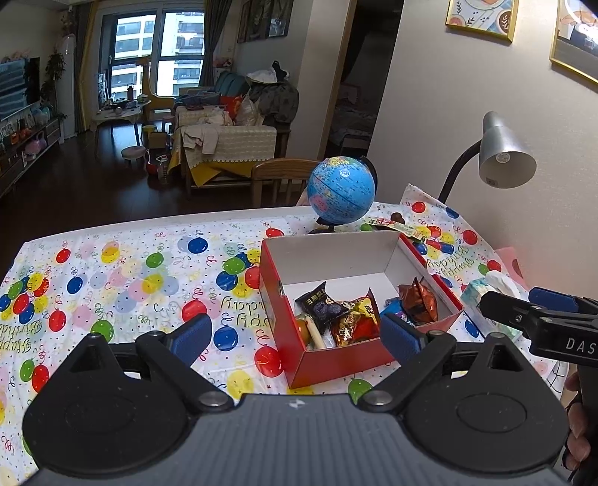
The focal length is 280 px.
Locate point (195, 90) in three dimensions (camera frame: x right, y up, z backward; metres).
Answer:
(-1.561, 2.461, -3.652)

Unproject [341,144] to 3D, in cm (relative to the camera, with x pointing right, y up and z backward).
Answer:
(57.0, 133.3, -335.8)

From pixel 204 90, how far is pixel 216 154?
2544mm

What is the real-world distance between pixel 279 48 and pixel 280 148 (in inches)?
41.30

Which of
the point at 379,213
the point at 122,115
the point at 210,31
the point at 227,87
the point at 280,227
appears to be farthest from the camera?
the point at 210,31

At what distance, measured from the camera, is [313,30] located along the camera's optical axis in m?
1.62

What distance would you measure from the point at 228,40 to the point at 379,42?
2440 millimetres

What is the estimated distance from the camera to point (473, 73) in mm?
682

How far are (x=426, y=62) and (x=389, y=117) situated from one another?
12.81 inches

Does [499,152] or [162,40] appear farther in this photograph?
[162,40]

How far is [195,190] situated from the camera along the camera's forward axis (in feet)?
7.22

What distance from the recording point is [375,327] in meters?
0.40

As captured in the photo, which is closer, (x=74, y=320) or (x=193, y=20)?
(x=74, y=320)

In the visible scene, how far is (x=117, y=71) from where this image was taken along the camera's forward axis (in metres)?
3.25

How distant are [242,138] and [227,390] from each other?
6.136ft

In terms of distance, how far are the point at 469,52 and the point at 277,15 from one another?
7.265 feet

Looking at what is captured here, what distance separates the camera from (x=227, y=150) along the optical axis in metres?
1.92

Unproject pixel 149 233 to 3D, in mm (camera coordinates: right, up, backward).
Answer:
(-331, 35, -572)

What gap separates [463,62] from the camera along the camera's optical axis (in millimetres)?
701

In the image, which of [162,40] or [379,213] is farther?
[162,40]

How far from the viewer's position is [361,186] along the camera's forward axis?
507 millimetres

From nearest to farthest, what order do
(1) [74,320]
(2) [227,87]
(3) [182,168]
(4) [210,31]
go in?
(1) [74,320] → (3) [182,168] → (2) [227,87] → (4) [210,31]

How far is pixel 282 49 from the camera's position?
2.02 metres
